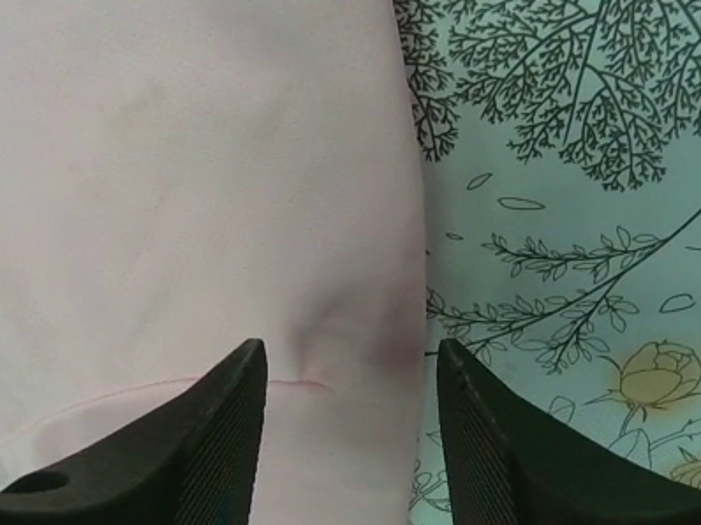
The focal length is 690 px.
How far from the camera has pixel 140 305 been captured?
188 millimetres

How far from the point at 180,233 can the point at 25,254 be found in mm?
52

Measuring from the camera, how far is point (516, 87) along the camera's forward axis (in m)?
0.128

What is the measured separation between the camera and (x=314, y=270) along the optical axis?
164 mm

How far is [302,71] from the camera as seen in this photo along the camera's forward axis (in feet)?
0.455

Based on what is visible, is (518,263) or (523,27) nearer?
(523,27)

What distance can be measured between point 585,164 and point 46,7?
4.61 inches

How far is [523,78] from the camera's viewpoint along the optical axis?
0.418 ft

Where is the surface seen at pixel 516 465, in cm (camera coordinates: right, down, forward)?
(2.0, 2.4, 8.1)

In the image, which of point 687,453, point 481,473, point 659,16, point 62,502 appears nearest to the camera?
point 62,502

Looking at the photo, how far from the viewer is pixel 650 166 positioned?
0.129m

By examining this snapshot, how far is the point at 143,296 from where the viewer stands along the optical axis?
0.609 ft

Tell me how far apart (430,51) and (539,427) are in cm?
7.2

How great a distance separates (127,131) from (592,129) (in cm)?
10.1

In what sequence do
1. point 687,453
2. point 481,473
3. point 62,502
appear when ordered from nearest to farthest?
point 62,502 < point 481,473 < point 687,453

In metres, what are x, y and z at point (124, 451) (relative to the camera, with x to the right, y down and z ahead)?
(-0.028, 0.023, 0.085)

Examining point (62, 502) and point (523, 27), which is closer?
point (62, 502)

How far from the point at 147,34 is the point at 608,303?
113 millimetres

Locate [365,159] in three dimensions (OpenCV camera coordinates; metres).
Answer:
(0.003, -0.022, 0.145)

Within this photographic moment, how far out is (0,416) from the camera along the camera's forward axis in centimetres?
23.7

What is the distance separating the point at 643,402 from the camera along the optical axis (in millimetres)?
157

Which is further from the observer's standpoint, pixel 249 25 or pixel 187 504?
pixel 249 25

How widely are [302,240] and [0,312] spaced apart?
106 millimetres
